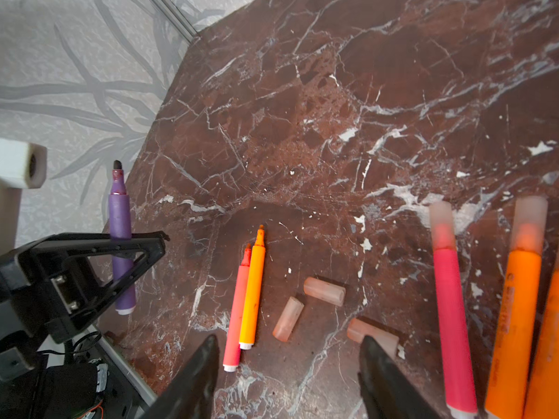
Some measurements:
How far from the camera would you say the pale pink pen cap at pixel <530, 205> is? Around 157 mm
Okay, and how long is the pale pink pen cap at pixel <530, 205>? Around 36 mm
